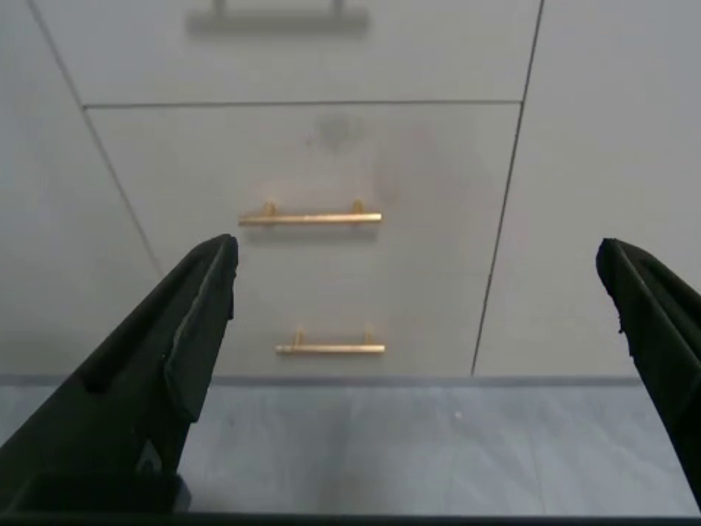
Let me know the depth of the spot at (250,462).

About 80.6 centimetres

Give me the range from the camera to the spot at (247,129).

About 50.3 centimetres

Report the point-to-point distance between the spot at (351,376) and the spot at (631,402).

About 49.4 centimetres

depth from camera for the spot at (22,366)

About 87.1 centimetres

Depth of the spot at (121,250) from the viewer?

About 63.7 centimetres

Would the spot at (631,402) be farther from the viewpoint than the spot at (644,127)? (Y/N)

Y

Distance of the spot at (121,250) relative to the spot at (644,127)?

About 63.9 centimetres

